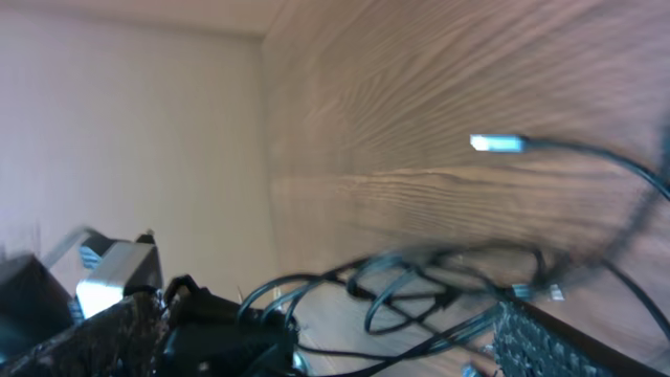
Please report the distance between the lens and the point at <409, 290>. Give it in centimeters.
38.9 cm
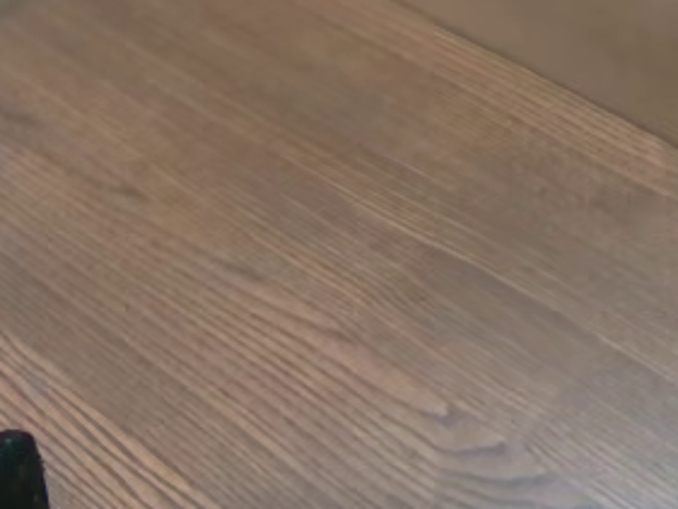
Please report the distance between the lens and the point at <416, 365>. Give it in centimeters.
48.5 cm
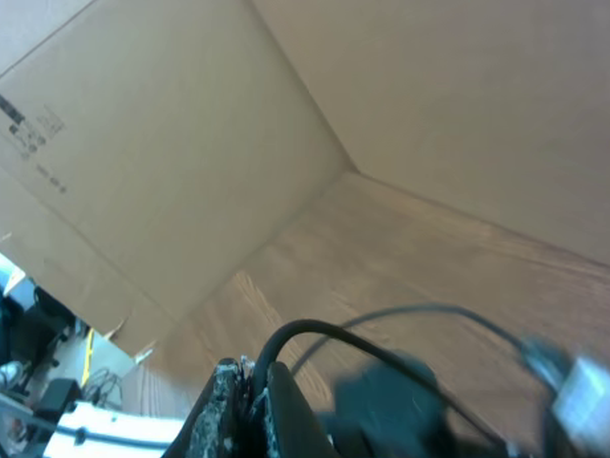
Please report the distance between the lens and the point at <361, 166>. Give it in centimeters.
106.5 cm
